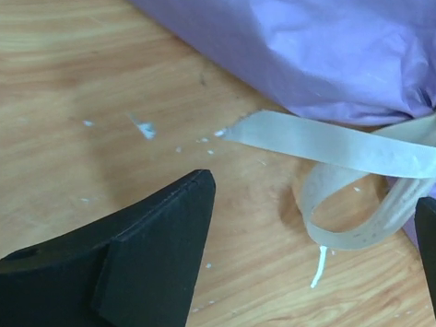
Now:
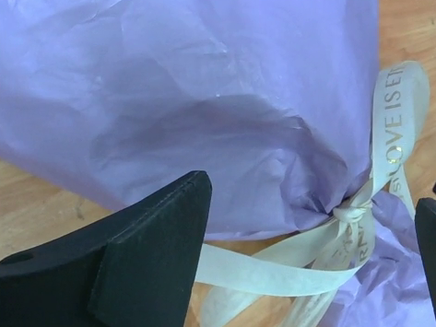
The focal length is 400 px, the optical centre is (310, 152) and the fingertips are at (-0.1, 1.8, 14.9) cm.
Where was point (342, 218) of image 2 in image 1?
out of view
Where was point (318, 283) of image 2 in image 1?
[424, 163]
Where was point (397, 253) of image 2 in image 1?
out of view
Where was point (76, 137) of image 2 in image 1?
out of view
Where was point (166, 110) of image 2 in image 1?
out of view
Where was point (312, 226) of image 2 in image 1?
[419, 113]
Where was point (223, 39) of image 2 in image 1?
out of view
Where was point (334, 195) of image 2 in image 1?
out of view
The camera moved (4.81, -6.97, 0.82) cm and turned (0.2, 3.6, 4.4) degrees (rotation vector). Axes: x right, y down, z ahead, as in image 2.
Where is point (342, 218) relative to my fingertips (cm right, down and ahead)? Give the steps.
Same point in image 1: out of view, so can't triangulate
Estimated depth ≈ 23.6 cm
Right of the camera = (x − centre x) × depth / focal length = (342 − 310) × 23.6 / 400 = 1.9 cm
Down from the camera = (y − centre y) × depth / focal length = (218 − 152) × 23.6 / 400 = 3.9 cm
From the fingertips = (right, down, depth) − fingertips = (1.9, 3.9, 23.6) − (-0.1, 1.8, 14.9) = (2.0, 2.1, 8.7) cm
Between the fingers? no
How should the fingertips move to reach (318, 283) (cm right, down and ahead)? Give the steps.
Same point in image 1: (424, 163)
Lens distortion: small
With the camera's turn undone = (424, 163) rotated by (-0.2, -3.6, -4.4) degrees = (398, 157)
Disparity in y = 157 − 283 = -126 px
Pixels from centre = 157 − 152 = 5 px
Depth = (focal length × move down − pixels from centre × move ahead) / disparity = (400 × (-6.97) − 5 × 0.82) / (-126) = (-2788 − 4.1) / (-126) = -2792.1 / (-126) = 22.2 cm
Right of the camera = (x − centre x) × depth / focal length = (318 − 310) × 22.2 / 400 = 0.4 cm
Down from the camera = (y − centre y) × depth / focal length = (283 − 152) × 22.2 / 400 = 7.3 cm
From the fingertips = (right, down, depth) − fingertips = (0.4, 7.3, 22.2) − (-0.1, 1.8, 14.9) = (0.5, 5.5, 7.3) cm
Between the fingers? no
